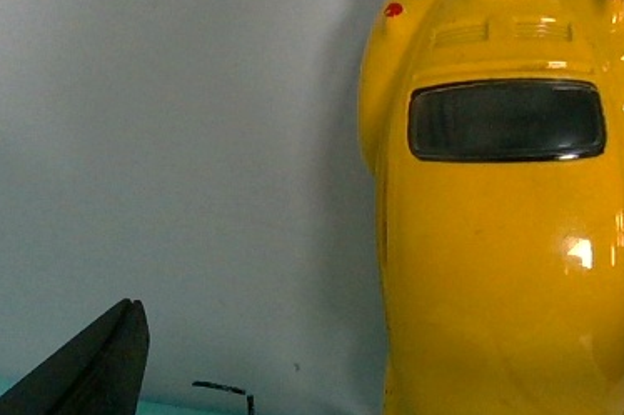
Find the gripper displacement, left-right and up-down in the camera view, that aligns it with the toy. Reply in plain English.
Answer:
That's 1.2 centimeters to the right and 1.8 centimeters up.
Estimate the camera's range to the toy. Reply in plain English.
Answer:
Its depth is about 8.2 centimeters.
